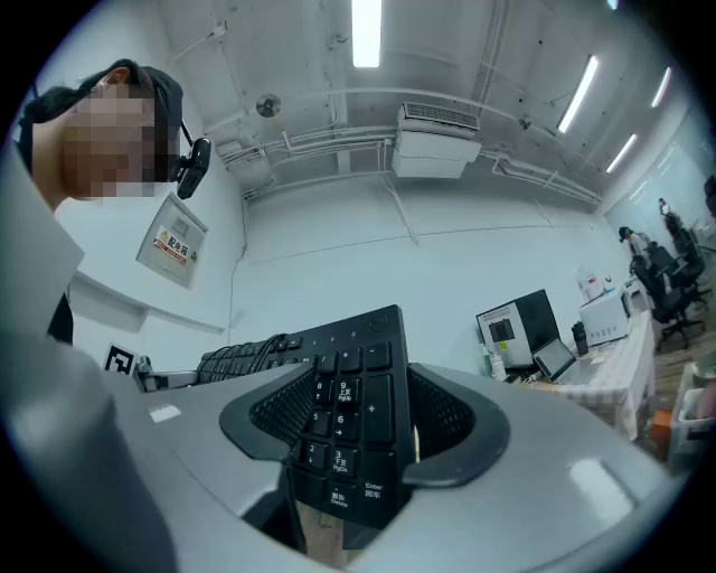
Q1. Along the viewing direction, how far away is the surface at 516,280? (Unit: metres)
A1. It's about 0.404 m away.

